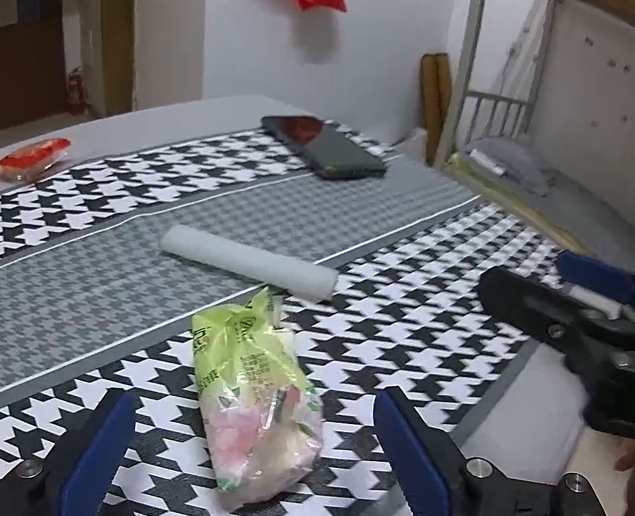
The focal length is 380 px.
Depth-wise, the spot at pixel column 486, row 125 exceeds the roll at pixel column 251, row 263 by 135.8 centimeters.
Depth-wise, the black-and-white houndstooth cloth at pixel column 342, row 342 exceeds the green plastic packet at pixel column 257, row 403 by 7.0 centimeters.
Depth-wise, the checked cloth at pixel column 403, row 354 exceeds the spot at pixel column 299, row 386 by 5.6 centimeters.
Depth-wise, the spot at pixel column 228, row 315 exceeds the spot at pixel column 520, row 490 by 7.5 centimeters.
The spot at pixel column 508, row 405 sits 17.0 centimeters from the camera.
